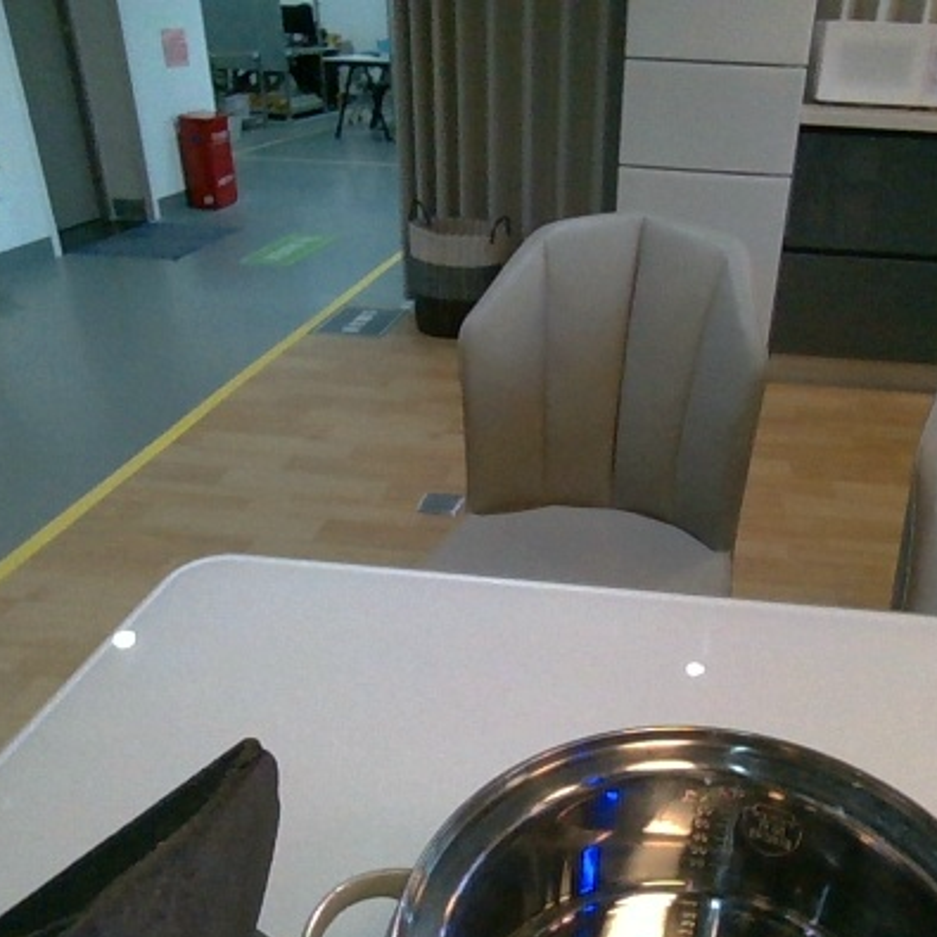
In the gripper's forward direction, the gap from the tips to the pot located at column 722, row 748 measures 256 millimeters.
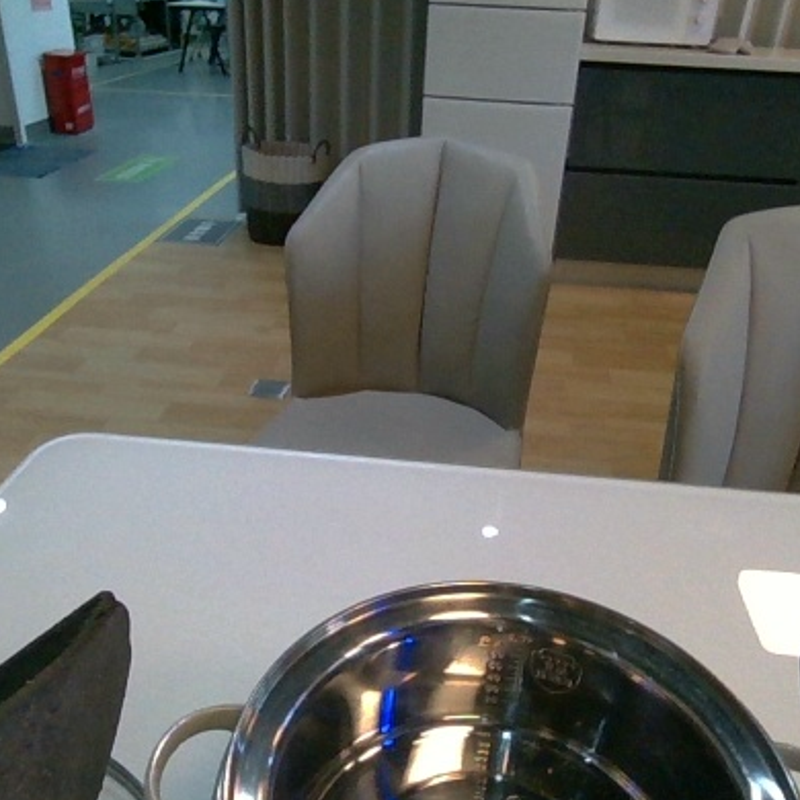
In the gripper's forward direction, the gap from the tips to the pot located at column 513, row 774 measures 214 millimeters.
